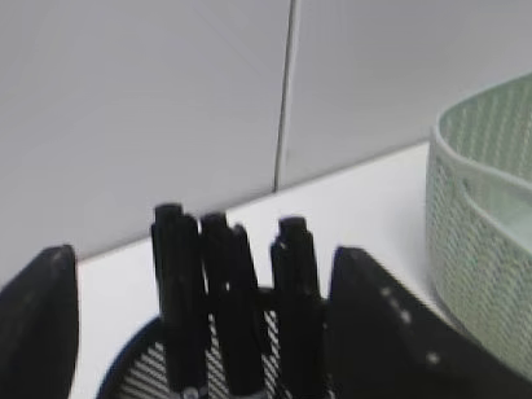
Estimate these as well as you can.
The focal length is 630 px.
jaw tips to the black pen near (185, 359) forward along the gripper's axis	2.4 cm
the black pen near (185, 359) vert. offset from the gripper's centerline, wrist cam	3.8 cm down
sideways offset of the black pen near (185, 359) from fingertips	0.3 cm left
